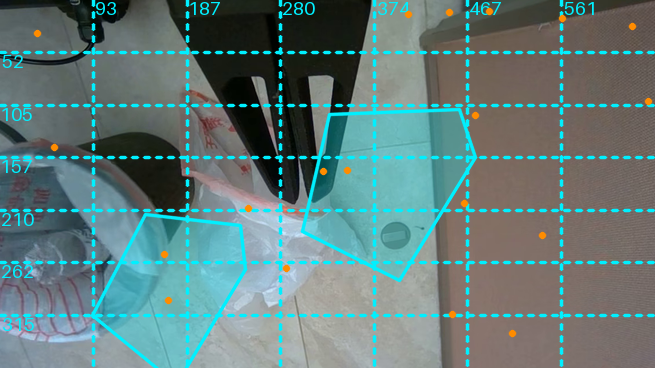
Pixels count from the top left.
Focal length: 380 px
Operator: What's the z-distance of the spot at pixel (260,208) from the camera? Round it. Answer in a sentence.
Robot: The distance from the camera to the spot at pixel (260,208) is 43 cm.
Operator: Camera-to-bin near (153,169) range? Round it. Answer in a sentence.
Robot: Along the camera's viewing axis, the bin near (153,169) is 56 cm out.
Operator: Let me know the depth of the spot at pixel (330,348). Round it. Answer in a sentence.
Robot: The z-distance from the camera to the spot at pixel (330,348) is 83 cm.
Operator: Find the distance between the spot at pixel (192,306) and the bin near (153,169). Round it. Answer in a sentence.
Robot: The bin near (153,169) lies at a distance from the spot at pixel (192,306) of about 38 cm.
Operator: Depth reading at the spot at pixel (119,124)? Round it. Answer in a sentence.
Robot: The distance between the lens and the spot at pixel (119,124) is 68 cm.
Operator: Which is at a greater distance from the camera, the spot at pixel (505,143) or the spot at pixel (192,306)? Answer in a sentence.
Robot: As for the spot at pixel (505,143) and the spot at pixel (192,306), the farther away is the spot at pixel (192,306).
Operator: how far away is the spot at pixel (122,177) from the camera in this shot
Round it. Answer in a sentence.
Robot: Relative to the camera, the spot at pixel (122,177) sits at a depth of 45 cm.
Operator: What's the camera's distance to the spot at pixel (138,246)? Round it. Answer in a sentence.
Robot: In this image, the depth of the spot at pixel (138,246) is roughly 45 cm.
